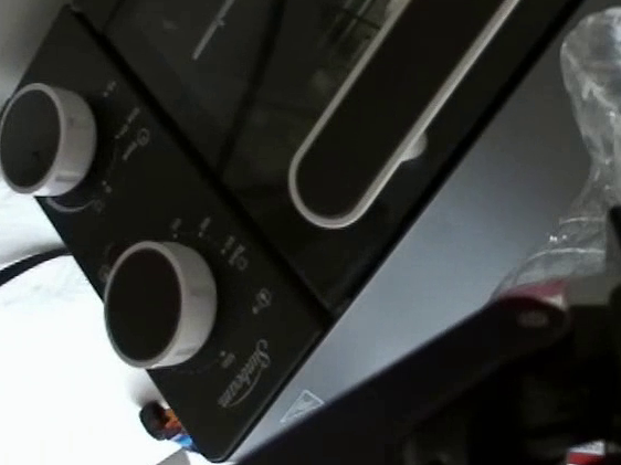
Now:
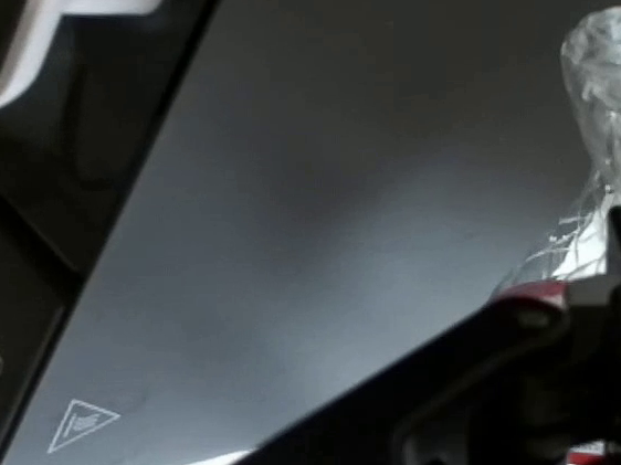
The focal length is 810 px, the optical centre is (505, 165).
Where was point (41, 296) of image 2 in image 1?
[305, 321]
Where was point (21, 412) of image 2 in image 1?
[277, 394]
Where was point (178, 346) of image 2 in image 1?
[369, 361]
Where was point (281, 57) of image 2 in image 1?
[482, 190]
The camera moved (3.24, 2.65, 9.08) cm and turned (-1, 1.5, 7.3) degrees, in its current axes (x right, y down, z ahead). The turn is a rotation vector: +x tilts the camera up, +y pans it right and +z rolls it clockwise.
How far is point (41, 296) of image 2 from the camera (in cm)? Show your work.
In image 1: (305, 321)
Lens distortion: small
Corrected for the turn = (305, 321) rotated by (1, -1.5, -7.3) degrees = (304, 333)
Disparity in x = 304 - 41 = 263 px
Pixels from centre = 304 - 505 = -201 px
Depth = (focal length * move right - pixels from centre * move ahead) / disparity = (810 * 3.24 - (-201) * 9.08) / 263 = (2624.4 - (-1825.08)) / 263 = 4449.48 / 263 = 16.9 cm
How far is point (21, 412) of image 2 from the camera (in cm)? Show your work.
In image 1: (277, 394)
Lens distortion: small
Corrected for the turn = (277, 394) rotated by (1, -1.5, -7.3) degrees = (285, 409)
Disparity in x = 285 - 21 = 264 px
Pixels from centre = 285 - 505 = -220 px
Depth = (focal length * move right - pixels from centre * move ahead) / disparity = (810 * 3.24 - (-220) * 9.08) / 264 = (2624.4 - (-1997.6)) / 264 = 4622 / 264 = 17.5 cm
